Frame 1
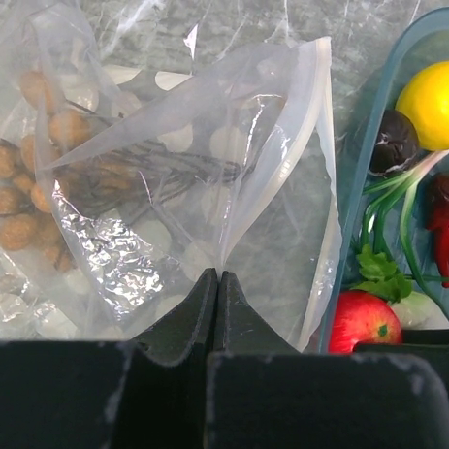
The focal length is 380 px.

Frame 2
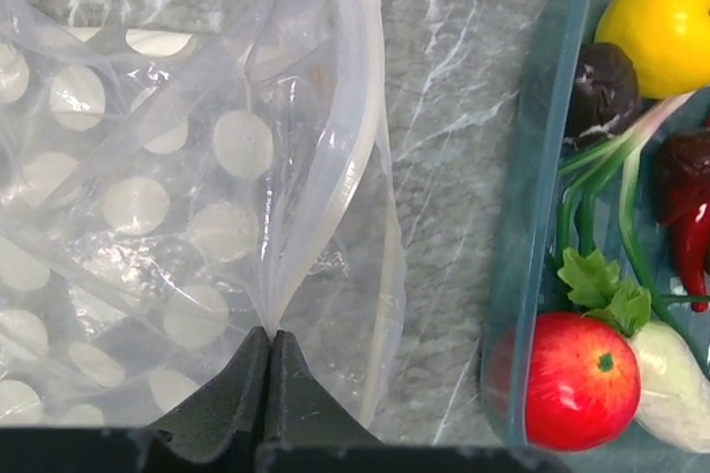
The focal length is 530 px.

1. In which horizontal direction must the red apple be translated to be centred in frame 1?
left
